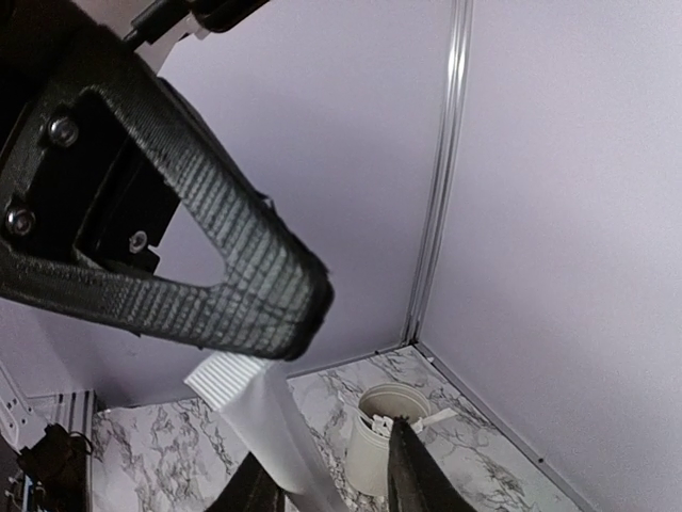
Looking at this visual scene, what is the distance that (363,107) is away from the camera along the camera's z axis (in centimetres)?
61.3

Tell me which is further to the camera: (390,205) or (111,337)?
(390,205)

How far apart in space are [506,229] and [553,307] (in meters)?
0.164

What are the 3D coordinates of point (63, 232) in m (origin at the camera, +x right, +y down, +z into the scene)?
(-0.060, -0.005, 0.067)

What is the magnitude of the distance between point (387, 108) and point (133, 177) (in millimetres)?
624

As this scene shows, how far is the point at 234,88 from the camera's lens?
1.670ft

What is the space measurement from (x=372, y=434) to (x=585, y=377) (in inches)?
14.06

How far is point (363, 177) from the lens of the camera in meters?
0.671

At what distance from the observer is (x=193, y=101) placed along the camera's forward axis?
0.491 m

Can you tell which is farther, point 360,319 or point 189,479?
point 360,319

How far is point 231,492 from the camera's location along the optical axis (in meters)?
0.061

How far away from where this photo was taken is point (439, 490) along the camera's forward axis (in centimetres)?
6.0

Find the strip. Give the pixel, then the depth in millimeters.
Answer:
[256,416], 55 millimeters

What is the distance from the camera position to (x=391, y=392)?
50.5cm

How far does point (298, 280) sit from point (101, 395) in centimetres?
77.3

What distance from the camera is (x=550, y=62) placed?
1.523ft

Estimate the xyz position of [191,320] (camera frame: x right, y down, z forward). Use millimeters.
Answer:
(-23, 11, 56)
